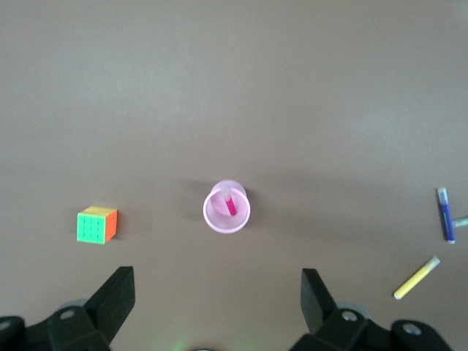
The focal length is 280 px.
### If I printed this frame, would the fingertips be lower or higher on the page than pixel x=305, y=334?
In the frame, the fingertips appear higher than pixel x=305, y=334.

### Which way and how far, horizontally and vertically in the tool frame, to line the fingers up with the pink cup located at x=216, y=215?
To center the pink cup located at x=216, y=215 on the tool axis, the gripper moves 32 millimetres left and 55 millimetres down.

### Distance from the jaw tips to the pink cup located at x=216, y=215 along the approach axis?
The pink cup located at x=216, y=215 lies ahead of the gripper tips, along the gripper axis, by 441 millimetres.

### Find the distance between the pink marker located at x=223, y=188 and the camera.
Looking through the camera, the pink marker located at x=223, y=188 is about 544 millimetres away.

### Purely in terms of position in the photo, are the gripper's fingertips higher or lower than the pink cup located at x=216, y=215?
The gripper's fingertips are lower in the photo.

